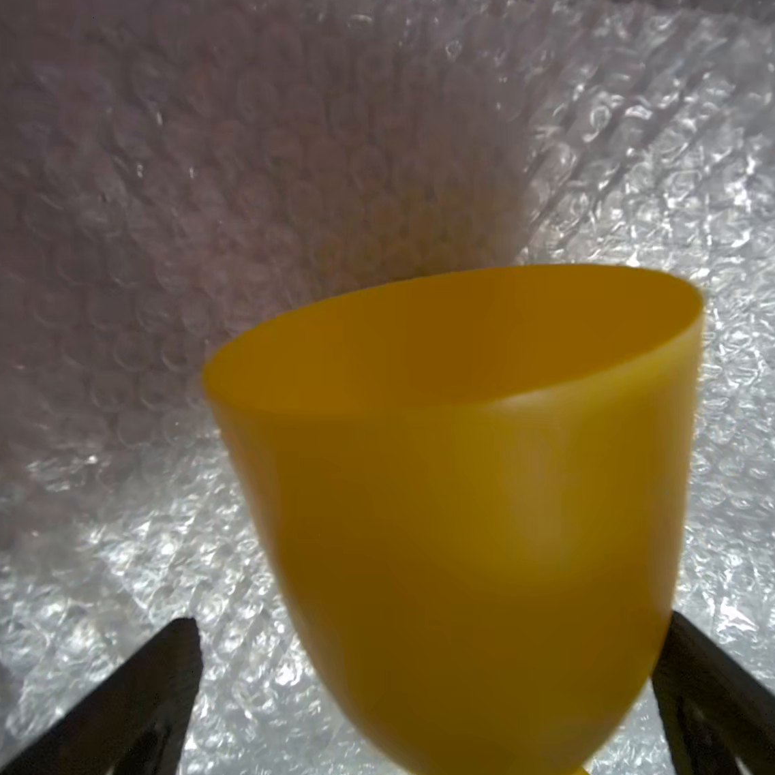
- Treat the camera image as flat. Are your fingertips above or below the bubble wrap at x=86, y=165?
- below
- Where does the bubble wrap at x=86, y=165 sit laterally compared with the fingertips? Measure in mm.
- left: 77 millimetres
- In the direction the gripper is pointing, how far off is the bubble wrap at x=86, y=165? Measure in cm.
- 5.1 centimetres
